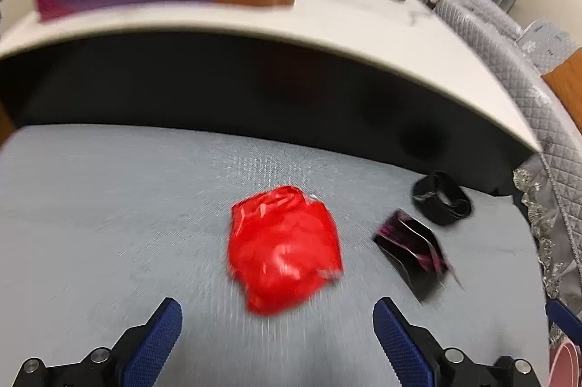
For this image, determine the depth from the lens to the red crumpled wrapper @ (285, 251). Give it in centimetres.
It's about 15.3 cm away.
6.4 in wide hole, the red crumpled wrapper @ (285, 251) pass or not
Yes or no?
Yes
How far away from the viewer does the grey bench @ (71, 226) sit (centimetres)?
It's roughly 15.5 cm from the lens.
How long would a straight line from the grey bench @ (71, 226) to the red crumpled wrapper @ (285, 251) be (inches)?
Looks like 6.1 in.
